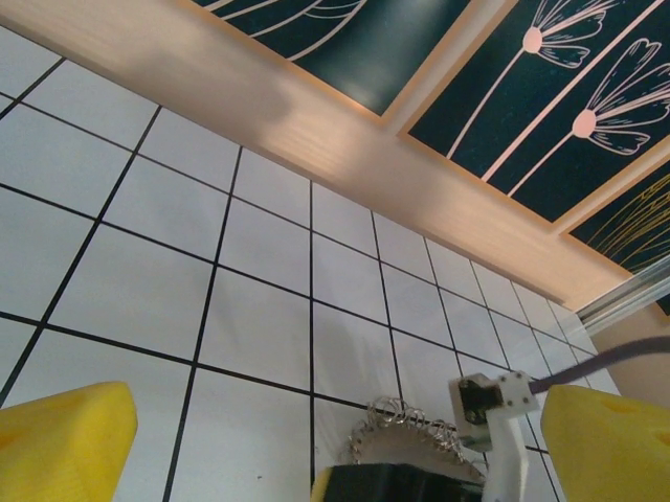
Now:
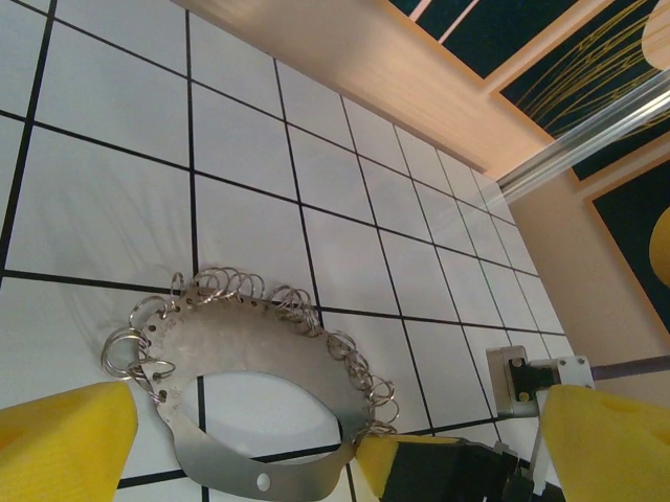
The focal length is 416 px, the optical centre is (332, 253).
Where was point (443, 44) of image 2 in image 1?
[511, 197]
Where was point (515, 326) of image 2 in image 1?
hidden
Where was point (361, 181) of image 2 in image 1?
[441, 309]
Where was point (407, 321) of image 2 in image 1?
hidden
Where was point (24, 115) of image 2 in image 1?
[211, 259]
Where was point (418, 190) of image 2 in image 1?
[494, 319]
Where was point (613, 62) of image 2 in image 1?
out of view
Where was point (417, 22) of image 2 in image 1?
[488, 182]
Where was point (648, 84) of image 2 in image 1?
out of view
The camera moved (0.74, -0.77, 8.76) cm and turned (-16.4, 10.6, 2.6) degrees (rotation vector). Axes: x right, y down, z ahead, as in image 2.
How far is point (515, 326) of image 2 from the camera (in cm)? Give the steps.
In image 1: hidden, so can't triangulate
Estimated depth ≈ 53.8 cm
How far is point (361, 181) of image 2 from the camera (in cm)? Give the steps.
In image 1: (441, 309)
Lens distortion: small
Corrected for the turn = (441, 309) rotated by (16.4, -10.6, -2.6) degrees = (361, 186)
Shift in y = 186 − 181 = 5 px, too small to triangulate
Estimated depth ≈ 45.7 cm
